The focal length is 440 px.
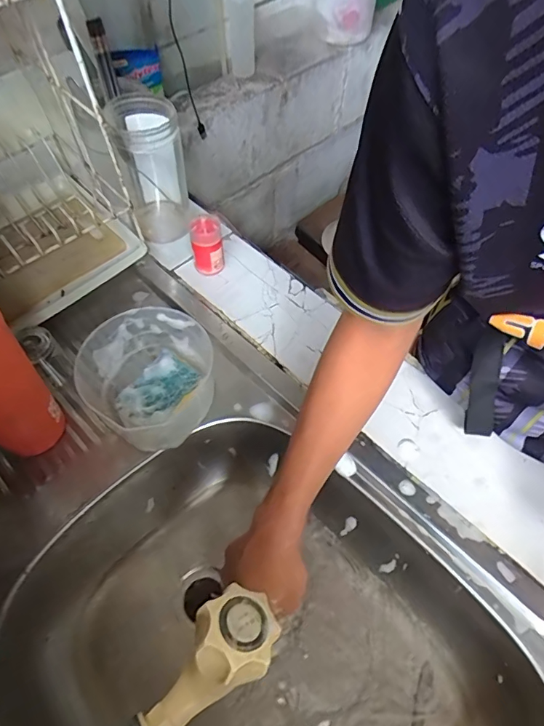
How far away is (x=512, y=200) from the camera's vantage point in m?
0.21

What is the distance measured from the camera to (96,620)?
496 millimetres

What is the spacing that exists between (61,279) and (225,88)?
60.4 centimetres

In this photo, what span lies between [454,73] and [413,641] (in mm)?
532

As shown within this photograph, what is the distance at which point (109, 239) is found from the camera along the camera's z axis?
63.7 centimetres

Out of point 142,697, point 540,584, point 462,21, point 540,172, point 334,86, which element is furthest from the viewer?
point 334,86

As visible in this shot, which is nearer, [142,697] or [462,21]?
[462,21]

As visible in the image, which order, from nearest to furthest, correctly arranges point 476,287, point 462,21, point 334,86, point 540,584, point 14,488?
1. point 462,21
2. point 476,287
3. point 540,584
4. point 14,488
5. point 334,86

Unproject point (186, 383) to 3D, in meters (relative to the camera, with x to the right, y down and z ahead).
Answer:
(-0.098, 0.024, 0.507)

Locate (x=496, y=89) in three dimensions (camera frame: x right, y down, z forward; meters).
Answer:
(0.085, -0.104, 0.168)

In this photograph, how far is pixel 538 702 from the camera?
39.3cm

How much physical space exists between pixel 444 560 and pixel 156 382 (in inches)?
13.98

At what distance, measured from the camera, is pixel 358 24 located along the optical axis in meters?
1.01

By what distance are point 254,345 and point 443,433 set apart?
0.814ft

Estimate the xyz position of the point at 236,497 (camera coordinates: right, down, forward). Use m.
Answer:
(-0.047, 0.174, 0.574)

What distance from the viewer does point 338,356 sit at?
15.31 inches

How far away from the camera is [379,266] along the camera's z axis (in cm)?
29.5

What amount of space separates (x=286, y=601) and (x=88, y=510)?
0.736 ft

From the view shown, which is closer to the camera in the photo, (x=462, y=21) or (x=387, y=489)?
(x=462, y=21)

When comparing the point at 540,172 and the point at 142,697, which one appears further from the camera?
the point at 142,697

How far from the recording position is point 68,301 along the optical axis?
56.5cm

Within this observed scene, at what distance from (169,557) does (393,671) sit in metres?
0.28

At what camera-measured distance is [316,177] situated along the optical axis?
4.125ft
